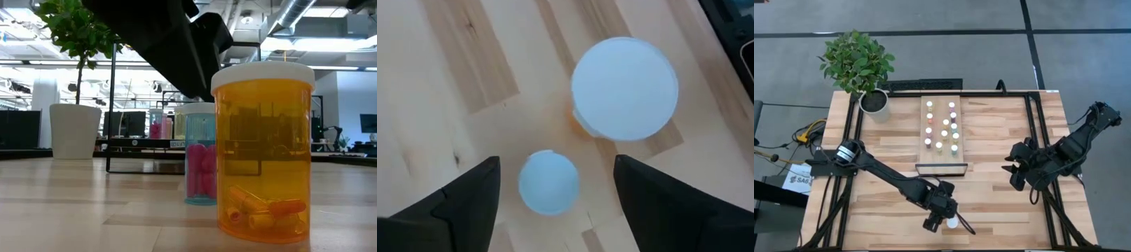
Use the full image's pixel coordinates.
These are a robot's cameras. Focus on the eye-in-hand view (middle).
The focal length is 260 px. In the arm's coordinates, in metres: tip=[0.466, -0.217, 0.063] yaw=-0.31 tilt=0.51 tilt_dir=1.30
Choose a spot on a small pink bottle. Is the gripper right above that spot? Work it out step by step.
Small pink bottle: pixel (548, 183)
Spot straight below the gripper: (557, 167)
Error right in the image ≈ -0.004 m
Error up in the image ≈ -0.007 m
Image right, in the arm's axes = (cos(yaw), sin(yaw)) = (cos(-0.31), sin(-0.31)) = (0.952, -0.305)
Image up, in the arm's axes = (-sin(yaw), cos(yaw)) = (0.305, 0.952)
Move = error right × image right + error up × image up = -0.004 × (0.952, -0.305) + (-0.007) × (0.305, 0.952) = (-0.006, -0.005) m
New position = tip + move = (0.466, -0.217) + (-0.006, -0.005) = (0.460, -0.222) m
Distance to move = √((-0.006)² + (-0.005)²) = 0.008 m
Lined up (within 0.02 m)? 0.008 < 0.02, so yes
